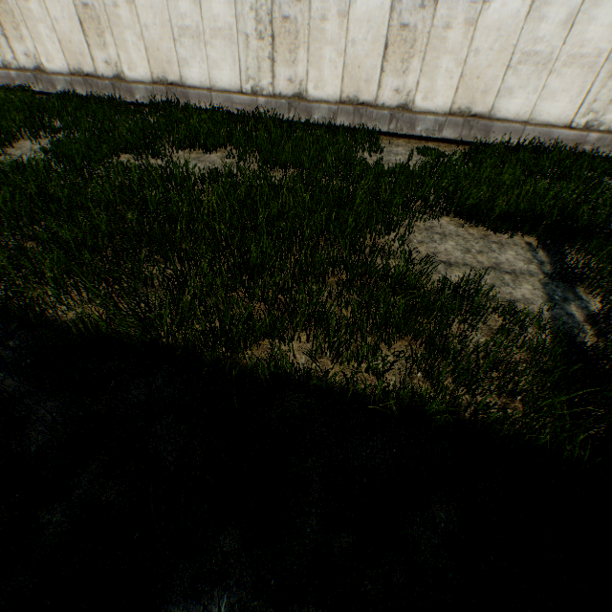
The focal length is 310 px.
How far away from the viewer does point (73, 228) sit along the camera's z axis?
4828mm

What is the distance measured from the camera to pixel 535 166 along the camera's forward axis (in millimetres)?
8578

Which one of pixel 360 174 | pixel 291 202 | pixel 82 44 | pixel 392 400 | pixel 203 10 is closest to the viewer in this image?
pixel 392 400

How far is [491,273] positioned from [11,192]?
8584mm

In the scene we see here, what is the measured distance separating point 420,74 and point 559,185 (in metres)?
5.74

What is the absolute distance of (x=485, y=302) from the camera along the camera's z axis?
4.08 meters

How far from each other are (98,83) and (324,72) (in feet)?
30.3

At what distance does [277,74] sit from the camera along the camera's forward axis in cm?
1065

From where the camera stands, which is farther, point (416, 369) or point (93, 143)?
point (93, 143)

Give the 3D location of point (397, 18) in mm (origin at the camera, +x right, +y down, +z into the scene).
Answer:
(2700, -8496, 9047)

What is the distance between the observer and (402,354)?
3527 millimetres

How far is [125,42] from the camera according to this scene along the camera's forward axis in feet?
36.7

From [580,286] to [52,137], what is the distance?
13.1 metres

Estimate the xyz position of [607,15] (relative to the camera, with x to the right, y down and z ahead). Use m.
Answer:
(7.93, -7.63, 8.05)

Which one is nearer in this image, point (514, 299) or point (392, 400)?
point (392, 400)

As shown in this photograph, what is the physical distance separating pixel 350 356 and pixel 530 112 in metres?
11.3

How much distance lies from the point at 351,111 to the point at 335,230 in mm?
8035

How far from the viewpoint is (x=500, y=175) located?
7414mm

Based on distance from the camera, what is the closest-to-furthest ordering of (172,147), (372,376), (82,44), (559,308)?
1. (372,376)
2. (559,308)
3. (172,147)
4. (82,44)

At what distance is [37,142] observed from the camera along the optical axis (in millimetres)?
8391

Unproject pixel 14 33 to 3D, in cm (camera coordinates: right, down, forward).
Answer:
(-1134, -1059, 1191)

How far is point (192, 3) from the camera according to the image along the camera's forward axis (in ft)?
32.8

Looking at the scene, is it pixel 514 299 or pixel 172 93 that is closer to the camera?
pixel 514 299
